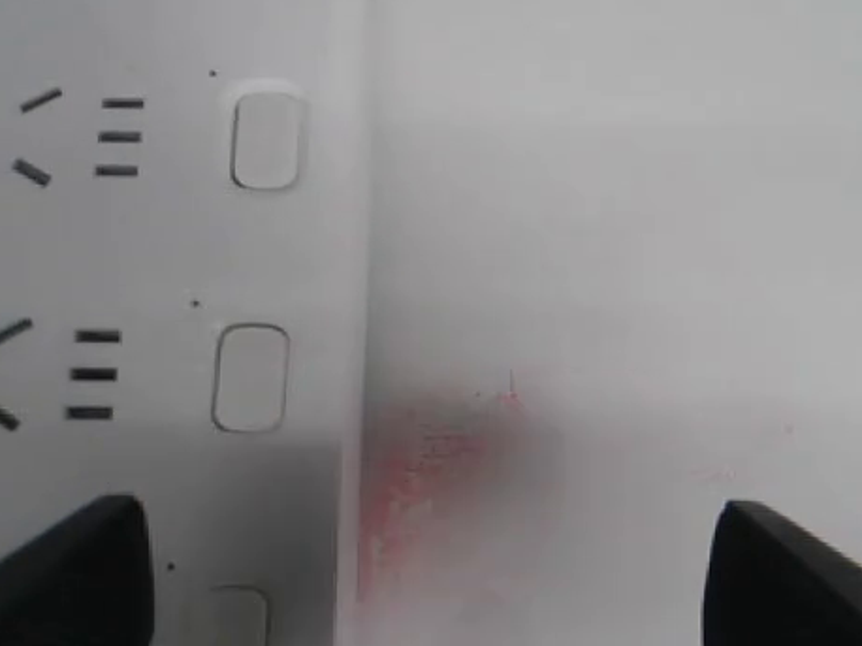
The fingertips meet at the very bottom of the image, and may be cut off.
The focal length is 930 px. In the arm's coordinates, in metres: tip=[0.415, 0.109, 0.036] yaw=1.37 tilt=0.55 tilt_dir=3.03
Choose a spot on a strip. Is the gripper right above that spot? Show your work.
Strip: at (19, 326)
Going straight down, the gripper lands at: (434, 591)
Error right in the picture ≈ -0.068 m
Error up in the picture ≈ 0.042 m
Picture right, in the arm's axes = (cos(yaw), sin(yaw)) = (cos(1.37), sin(1.37)) = (0.199, 0.980)
Picture up, in the arm's axes = (-sin(yaw), cos(yaw)) = (-0.980, 0.199)
Move = error right · picture right + error up · picture up = -0.068 · (0.199, 0.980) + 0.042 · (-0.980, 0.199) = (-0.055, -0.058) m
New position = tip + move = (0.415, 0.109) + (-0.055, -0.058) = (0.360, 0.051) m
Distance to move = √((-0.055)² + (-0.058)²) = 0.080 m
Lined up (within 0.02 m)? 0.080 ≥ 0.02, so no
